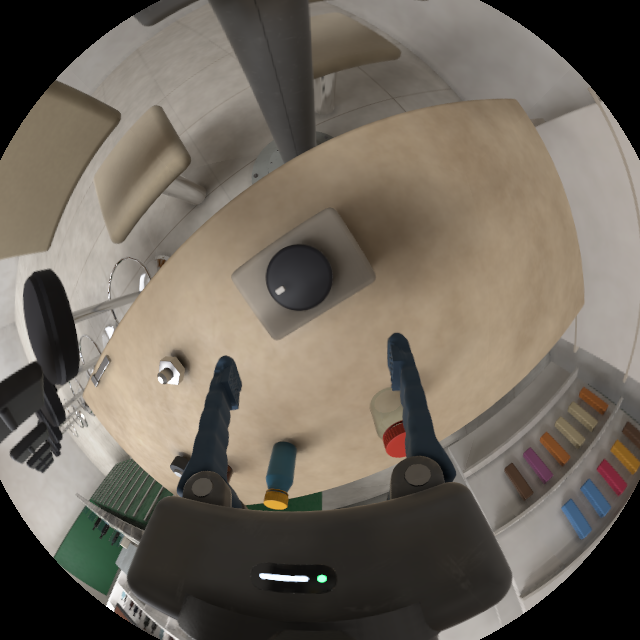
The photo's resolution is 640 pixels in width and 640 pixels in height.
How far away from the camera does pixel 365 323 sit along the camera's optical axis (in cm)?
29.8

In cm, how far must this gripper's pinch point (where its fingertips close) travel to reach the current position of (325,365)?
14.8

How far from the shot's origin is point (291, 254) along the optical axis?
0.580 feet

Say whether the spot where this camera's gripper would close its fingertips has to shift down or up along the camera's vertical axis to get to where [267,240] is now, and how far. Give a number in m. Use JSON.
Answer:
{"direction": "up", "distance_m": 0.140}

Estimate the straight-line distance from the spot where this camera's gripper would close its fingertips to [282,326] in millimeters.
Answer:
64

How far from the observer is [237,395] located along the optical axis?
0.486 ft

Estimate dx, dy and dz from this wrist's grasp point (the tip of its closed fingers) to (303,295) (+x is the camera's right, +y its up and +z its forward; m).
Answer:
(-0.007, 0.056, 0.013)

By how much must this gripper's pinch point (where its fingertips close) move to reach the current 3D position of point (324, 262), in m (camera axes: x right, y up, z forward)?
(0.011, 0.084, 0.005)

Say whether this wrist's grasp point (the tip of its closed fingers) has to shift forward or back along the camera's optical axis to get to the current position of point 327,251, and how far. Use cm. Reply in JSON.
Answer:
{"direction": "forward", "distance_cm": 2.6}

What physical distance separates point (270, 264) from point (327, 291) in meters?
0.055

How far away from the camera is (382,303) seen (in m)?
0.290

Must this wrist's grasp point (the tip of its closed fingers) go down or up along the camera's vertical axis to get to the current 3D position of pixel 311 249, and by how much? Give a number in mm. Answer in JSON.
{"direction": "up", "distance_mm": 94}

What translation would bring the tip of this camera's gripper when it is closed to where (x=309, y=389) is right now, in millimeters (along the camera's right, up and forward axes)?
(-9, -75, 155)

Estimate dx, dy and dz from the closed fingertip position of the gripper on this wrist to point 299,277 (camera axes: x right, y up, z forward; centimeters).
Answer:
(-1.0, 7.1, 0.9)

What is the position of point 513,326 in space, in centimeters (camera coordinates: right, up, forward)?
(37.4, -1.3, 29.8)

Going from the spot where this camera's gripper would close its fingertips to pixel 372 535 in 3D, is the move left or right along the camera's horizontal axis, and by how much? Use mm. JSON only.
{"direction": "right", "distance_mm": 19}

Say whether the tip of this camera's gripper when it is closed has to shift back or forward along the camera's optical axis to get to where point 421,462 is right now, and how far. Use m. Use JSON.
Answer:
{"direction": "back", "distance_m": 0.116}

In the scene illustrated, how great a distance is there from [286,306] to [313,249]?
55 millimetres

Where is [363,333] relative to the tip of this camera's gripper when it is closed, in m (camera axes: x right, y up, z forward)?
(0.069, 0.015, 0.129)
